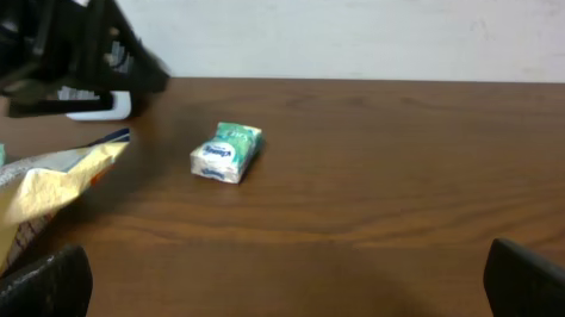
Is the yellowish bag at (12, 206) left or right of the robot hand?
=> left
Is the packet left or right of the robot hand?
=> left
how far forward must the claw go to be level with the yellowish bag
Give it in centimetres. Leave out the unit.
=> 14.2
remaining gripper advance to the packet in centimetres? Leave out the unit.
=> 25.9
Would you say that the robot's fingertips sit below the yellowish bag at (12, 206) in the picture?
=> yes
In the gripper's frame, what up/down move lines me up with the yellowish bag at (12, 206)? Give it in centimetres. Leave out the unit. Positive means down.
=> 7.7
